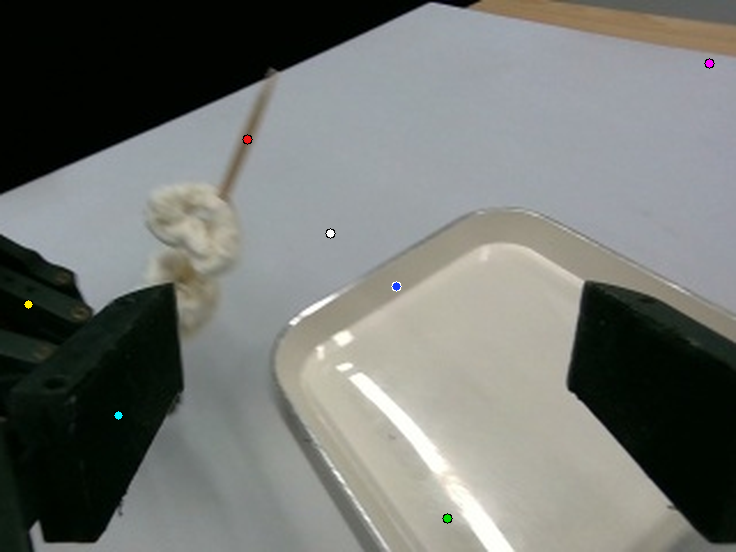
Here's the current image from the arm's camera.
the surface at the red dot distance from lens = 40 cm.
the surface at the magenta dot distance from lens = 36 cm.
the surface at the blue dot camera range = 25 cm.
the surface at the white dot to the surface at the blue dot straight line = 7 cm.
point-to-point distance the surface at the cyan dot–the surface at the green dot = 13 cm.
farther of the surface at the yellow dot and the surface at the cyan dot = The surface at the yellow dot.
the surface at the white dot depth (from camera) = 30 cm.
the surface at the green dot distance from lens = 17 cm.
